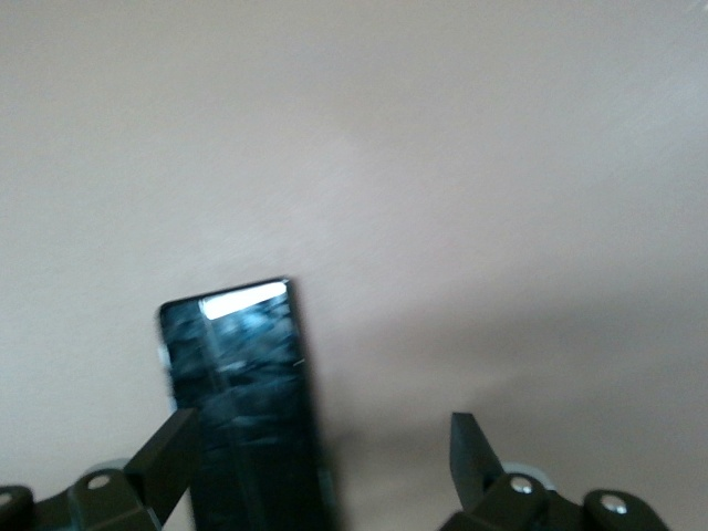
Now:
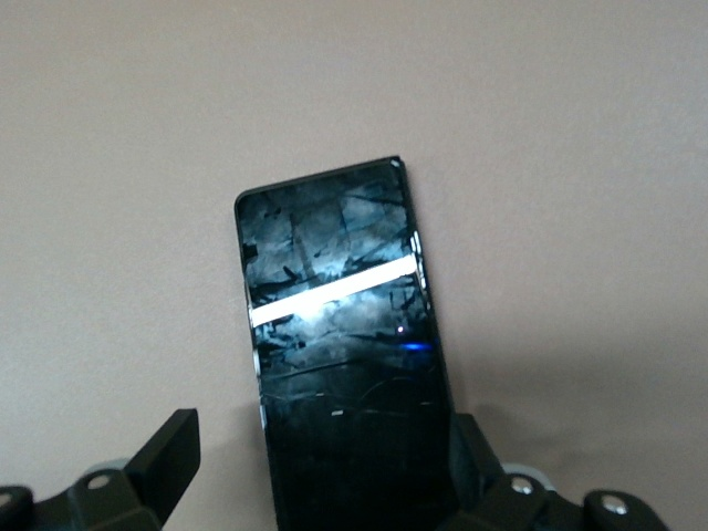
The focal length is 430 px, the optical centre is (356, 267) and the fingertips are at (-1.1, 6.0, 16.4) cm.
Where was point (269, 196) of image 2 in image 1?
[185, 307]
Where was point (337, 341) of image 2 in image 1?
[239, 424]
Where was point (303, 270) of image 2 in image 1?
[212, 369]
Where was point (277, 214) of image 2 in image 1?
[191, 322]
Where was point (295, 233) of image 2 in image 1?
[206, 339]
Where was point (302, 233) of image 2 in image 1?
[211, 339]
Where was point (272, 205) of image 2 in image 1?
[188, 315]
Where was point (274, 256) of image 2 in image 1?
[190, 357]
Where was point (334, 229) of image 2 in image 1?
[235, 336]
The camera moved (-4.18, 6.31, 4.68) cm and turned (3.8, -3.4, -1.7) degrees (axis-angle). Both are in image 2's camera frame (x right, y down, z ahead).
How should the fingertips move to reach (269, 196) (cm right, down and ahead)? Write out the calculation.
Same point in image 1: (185, 307)
Lens distortion: small
With the camera's turn undone = (185, 307) rotated by (-3.8, 3.4, 1.7) degrees = (211, 330)
Shift in y = 330 - 196 = 134 px
Pixels from centre = 330 - 267 = 63 px
Depth = (focal length * move down - pixels from centre * move ahead) / shift = (430 * 6.31 - 63 * 4.68) / 134 = (2713.3 - 294.84) / 134 = 2418.46 / 134 = 18.0 cm
Right of the camera = (x - centre x) * depth / focal length = (269 - 356) * 18.0 / 430 = -3.6 cm
Down from the camera = (y - centre y) * depth / focal length = (196 - 267) * 18.0 / 430 = -3.0 cm
From the fingertips = (right, down, depth) - fingertips = (-3.6, -3.0, 18.0) - (-1.1, 6.0, 16.4) = (-2.5, -9.0, 1.6) cm
Between the fingers? no
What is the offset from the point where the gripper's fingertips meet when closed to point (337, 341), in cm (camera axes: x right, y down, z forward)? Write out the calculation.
Same point in image 1: (239, 424)
Lens distortion: small
With the camera's turn undone = (239, 424) rotated by (-3.8, 3.4, 1.7) degrees = (258, 451)
Shift in y = 451 - 341 = 110 px
Pixels from centre = 451 - 267 = 184 px
Depth = (focal length * move down - pixels from centre * move ahead) / shift = (430 * 6.31 - 184 * 4.68) / 110 = (2713.3 - 861.12) / 110 = 1852.18 / 110 = 16.8 cm
Right of the camera = (x - centre x) * depth / focal length = (337 - 356) * 16.8 / 430 = -0.7 cm
Down from the camera = (y - centre y) * depth / focal length = (341 - 267) * 16.8 / 430 = 2.9 cm
From the fingertips = (right, down, depth) - fingertips = (-0.7, 2.9, 16.8) - (-1.1, 6.0, 16.4) = (0.4, -3.1, 0.4) cm
Between the fingers? no
